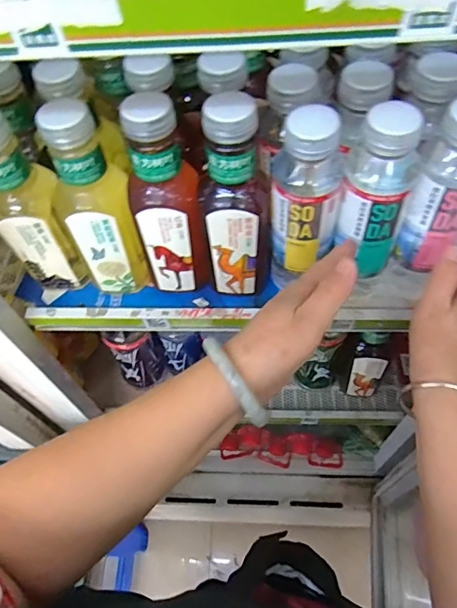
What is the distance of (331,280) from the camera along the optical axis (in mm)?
318

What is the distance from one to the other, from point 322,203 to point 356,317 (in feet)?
0.439

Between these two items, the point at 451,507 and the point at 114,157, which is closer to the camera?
the point at 451,507

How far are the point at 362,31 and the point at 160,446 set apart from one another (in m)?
0.261

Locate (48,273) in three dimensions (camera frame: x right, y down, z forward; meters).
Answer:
(-0.183, -0.031, 0.474)

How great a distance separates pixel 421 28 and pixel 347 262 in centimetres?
14.4

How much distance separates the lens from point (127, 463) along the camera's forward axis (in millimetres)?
300

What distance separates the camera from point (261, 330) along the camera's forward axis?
12.56 inches

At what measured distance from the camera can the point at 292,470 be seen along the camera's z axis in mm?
900

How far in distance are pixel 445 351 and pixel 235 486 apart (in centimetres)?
66.6

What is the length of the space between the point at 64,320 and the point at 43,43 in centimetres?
29.8

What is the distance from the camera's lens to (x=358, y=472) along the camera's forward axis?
88.5cm

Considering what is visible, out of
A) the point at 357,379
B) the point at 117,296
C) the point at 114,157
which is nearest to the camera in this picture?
the point at 114,157

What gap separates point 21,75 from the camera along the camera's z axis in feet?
1.314

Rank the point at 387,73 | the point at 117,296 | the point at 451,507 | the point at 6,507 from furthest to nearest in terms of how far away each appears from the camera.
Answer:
the point at 117,296
the point at 387,73
the point at 451,507
the point at 6,507

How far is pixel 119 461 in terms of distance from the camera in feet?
0.986

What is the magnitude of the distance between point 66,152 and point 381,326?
32.7cm

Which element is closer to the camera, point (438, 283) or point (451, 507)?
point (451, 507)

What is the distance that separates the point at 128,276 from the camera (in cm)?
48.0

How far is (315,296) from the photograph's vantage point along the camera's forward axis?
12.56 inches

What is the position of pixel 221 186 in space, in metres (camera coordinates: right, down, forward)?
(-0.006, -0.101, 0.400)

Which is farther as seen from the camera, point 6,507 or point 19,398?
point 19,398

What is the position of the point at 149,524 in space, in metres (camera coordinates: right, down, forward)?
(-0.207, 0.576, 1.221)
